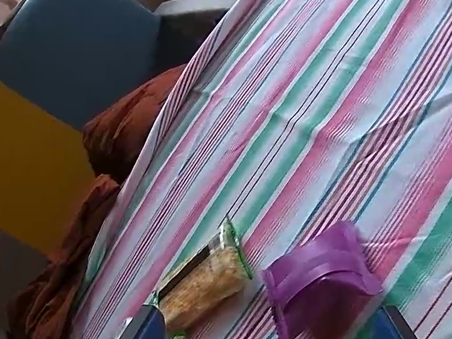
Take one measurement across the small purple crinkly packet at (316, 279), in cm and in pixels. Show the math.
Real span ≈ 5.8 cm
Edge pixels: (271, 305), (363, 254)
Span in the image = √((363 − 271)² + (305 − 254)²) = 105 px
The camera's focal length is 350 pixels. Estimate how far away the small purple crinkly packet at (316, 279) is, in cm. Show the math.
Distance = focal length × real span / span in the image = 350 × 5.8 / 105 = 19.3 cm
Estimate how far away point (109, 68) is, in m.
0.800
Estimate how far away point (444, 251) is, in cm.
16.5
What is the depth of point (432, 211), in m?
0.178
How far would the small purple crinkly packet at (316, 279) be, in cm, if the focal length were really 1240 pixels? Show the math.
Distance = focal length × real span / span in the image = 1240 × 5.8 / 105 = 68.5 cm
